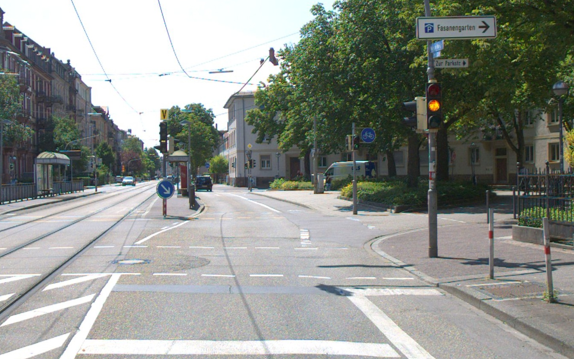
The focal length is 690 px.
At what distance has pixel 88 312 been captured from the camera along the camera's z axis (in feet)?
24.7

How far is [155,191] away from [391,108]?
16.4 metres

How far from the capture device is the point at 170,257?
41.9ft

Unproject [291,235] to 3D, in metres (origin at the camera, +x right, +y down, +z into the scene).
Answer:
(0.13, 1.45, 18.76)

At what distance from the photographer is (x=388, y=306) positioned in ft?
27.7

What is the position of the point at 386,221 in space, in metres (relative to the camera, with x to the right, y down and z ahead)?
(3.50, 1.40, 24.62)

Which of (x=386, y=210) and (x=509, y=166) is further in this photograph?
(x=509, y=166)

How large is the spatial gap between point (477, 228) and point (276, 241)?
6.57m

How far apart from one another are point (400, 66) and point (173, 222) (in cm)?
1253

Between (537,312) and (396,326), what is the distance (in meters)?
1.64

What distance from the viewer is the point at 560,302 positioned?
320 inches

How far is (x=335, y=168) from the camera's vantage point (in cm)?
6473

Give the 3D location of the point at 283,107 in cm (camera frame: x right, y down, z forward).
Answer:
(-34, -714, 7167)

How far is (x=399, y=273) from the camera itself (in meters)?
11.6

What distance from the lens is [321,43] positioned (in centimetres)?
3256

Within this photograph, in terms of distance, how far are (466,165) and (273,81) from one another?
22.2 meters

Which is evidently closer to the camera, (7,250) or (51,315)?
(51,315)

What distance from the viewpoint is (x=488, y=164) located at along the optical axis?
214ft

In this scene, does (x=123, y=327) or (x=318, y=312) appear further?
(x=318, y=312)

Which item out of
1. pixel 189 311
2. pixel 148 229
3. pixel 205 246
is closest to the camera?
pixel 189 311

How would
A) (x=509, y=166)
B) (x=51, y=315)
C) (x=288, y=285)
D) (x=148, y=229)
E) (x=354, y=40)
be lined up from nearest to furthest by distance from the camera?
(x=51, y=315)
(x=288, y=285)
(x=148, y=229)
(x=354, y=40)
(x=509, y=166)

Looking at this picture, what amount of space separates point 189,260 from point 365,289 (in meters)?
4.06

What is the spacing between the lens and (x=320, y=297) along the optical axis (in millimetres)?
8867
